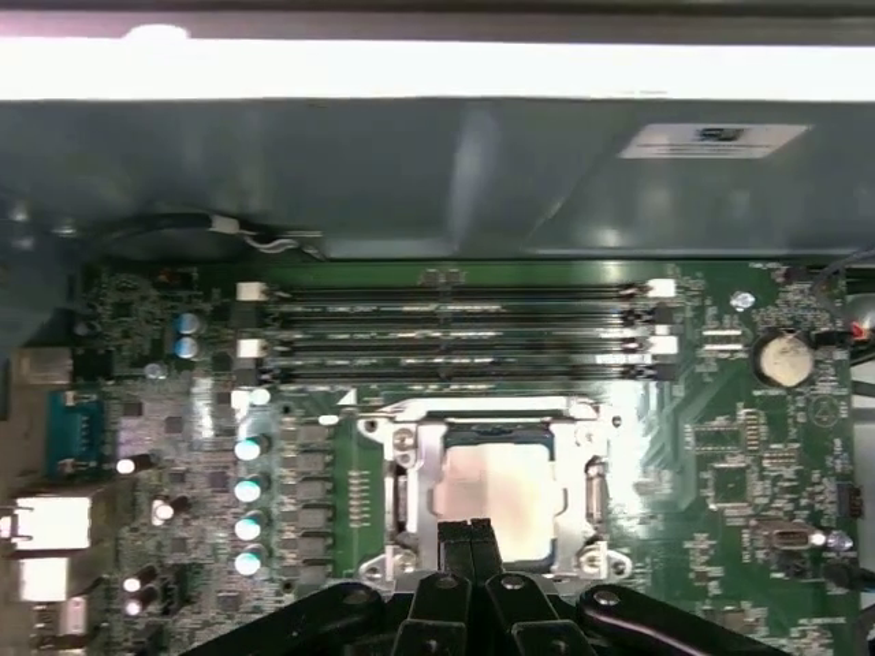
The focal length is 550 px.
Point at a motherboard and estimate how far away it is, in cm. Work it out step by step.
Location: (268, 427)
Endpoints: (45, 454), (852, 456)
Size in the image = √((852 − 45)² + (456 − 454)²) = 807 px
Actual size ≈ 30.5 cm
Depth = focal length × actual size / size in the image = 550 × 30.5 / 807 = 20.8 cm
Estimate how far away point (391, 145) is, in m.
0.11
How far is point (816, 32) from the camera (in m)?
0.06
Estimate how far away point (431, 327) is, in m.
0.21
